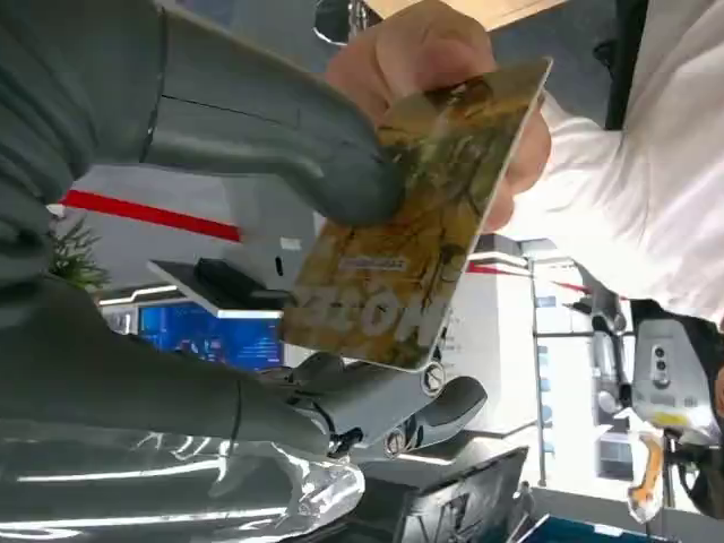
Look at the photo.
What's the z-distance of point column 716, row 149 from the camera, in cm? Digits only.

53.2

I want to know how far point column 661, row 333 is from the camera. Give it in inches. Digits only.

63.8

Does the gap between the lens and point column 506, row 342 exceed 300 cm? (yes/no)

Yes.

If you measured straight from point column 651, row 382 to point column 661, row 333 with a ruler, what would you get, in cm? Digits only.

17.6

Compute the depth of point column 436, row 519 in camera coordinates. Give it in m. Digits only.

2.734

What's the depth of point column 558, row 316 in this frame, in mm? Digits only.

6407

